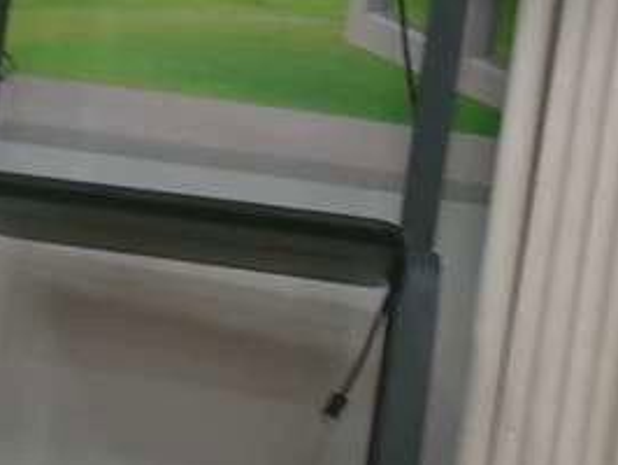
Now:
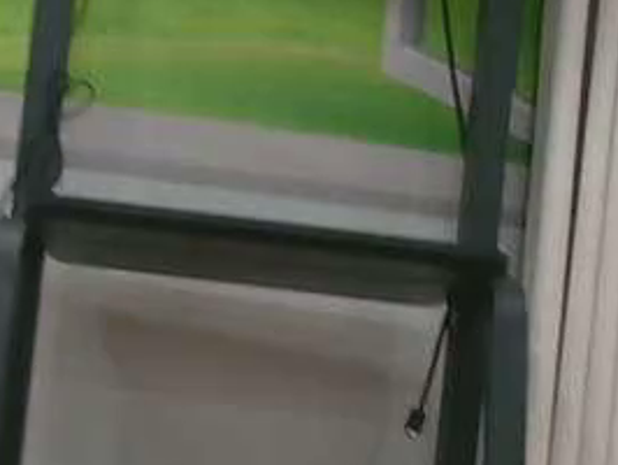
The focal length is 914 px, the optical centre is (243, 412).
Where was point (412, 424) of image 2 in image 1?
[331, 408]
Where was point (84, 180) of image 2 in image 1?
[23, 153]
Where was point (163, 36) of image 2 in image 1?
[118, 7]
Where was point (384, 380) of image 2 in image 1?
[325, 362]
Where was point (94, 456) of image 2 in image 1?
[33, 431]
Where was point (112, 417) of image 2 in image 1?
[52, 392]
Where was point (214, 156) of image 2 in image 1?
[165, 130]
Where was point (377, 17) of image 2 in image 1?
out of view
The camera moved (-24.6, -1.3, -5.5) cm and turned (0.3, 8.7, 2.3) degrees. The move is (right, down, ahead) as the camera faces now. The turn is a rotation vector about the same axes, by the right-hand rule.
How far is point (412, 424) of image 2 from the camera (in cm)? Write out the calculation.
Match in image 1: (331, 408)
Lens distortion: small
Without the rotation = (331, 408) rotated by (-0.3, -8.7, -2.3) degrees = (192, 412)
Shift in x = 192 - 412 = -220 px
Pixels from centre = 192 - 243 = -51 px
Depth = (focal length * move right - pixels from centre * move ahead) / shift = (914 * (-24.6) - (-51) * (-5.5)) / (-220) = (-22484.4 - 280.5) / (-220) = -22764.9 / (-220) = 103.5 cm
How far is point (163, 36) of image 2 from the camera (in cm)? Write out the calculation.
Match in image 1: (118, 7)
Lens distortion: small
Without the rotation = (118, 7) rotated by (-0.3, -8.7, -2.3) degrees = (-44, 7)
Shift in x = -44 - 163 = -207 px
Pixels from centre = -44 - 243 = -287 px
Depth = (focal length * move right - pixels from centre * move ahead) / shift = (914 * (-24.6) - (-287) * (-5.5)) / (-207) = (-22484.4 - 1578.5) / (-207) = -24062.9 / (-207) = 116.2 cm
